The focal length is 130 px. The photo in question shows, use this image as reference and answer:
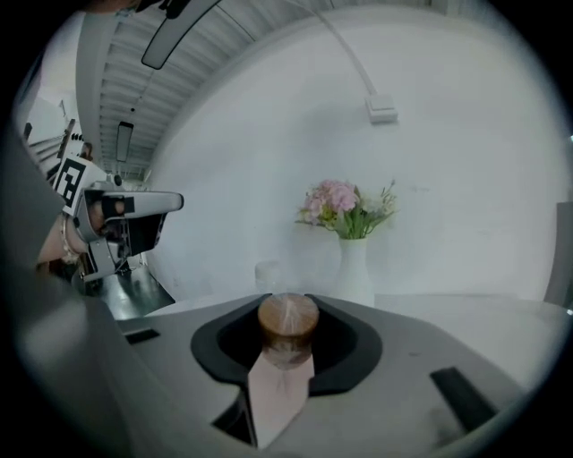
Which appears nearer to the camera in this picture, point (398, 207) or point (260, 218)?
point (398, 207)

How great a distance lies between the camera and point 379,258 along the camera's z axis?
0.357 meters

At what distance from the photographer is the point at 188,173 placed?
2.868 feet

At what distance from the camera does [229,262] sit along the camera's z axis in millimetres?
669

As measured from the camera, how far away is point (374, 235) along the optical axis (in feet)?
1.185

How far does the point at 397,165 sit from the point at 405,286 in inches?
14.48

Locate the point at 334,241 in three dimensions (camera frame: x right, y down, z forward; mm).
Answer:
(151, 46, 420)

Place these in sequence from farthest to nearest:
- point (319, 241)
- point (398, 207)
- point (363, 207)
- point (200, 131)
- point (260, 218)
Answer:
point (200, 131), point (260, 218), point (319, 241), point (398, 207), point (363, 207)

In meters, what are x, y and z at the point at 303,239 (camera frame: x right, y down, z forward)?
(0.055, 0.043, 0.470)

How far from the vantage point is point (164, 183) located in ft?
4.043

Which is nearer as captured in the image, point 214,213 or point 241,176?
point 241,176

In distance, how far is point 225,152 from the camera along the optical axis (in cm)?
64.8

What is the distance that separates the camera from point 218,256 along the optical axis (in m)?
0.710

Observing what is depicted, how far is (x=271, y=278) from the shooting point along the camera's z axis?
291mm

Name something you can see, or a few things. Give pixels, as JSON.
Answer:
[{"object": "bottle", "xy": [286, 326]}]

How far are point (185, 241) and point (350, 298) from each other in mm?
1166

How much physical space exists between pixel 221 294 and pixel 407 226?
26.64 inches

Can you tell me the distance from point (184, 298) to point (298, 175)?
1.565 metres
